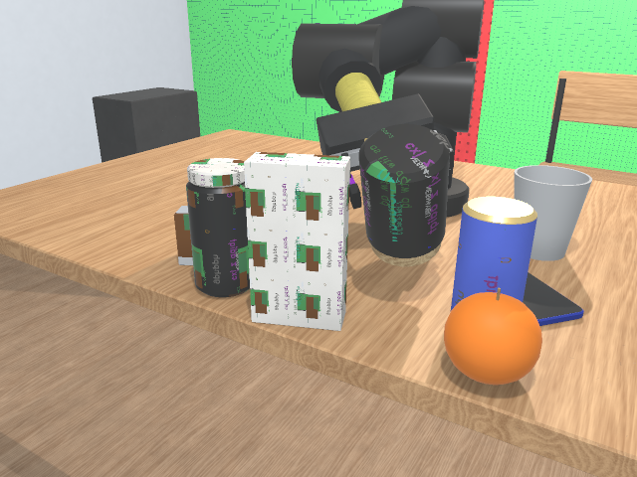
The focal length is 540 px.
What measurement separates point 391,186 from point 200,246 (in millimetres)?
209

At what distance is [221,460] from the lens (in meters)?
1.410

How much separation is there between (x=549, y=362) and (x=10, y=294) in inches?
89.42

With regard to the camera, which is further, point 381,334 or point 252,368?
point 252,368

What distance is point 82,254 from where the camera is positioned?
0.687 meters

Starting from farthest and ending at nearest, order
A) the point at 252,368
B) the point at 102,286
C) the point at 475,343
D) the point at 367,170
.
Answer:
the point at 252,368, the point at 102,286, the point at 367,170, the point at 475,343

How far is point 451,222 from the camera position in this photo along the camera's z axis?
80.2 centimetres

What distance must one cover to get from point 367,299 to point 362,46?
13.10 inches

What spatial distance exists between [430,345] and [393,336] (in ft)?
0.117

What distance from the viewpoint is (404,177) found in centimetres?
48.9

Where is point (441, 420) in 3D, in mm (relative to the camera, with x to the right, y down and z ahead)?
(351, 521, 1551)

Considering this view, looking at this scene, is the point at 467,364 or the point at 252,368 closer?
the point at 467,364

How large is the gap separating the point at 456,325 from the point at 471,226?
100 mm

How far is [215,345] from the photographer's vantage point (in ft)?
6.210

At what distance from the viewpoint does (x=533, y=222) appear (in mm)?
481

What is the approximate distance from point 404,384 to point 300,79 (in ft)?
1.462

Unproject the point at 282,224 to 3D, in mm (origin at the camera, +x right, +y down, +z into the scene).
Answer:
(-33, -13, 494)

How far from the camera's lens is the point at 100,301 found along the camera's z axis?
85.42 inches

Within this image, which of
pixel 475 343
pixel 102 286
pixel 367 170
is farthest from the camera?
pixel 102 286

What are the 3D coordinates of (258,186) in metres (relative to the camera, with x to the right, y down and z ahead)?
(-0.054, -0.047, 0.484)

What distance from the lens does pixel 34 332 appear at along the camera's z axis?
6.433 ft

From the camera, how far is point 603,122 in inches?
88.74
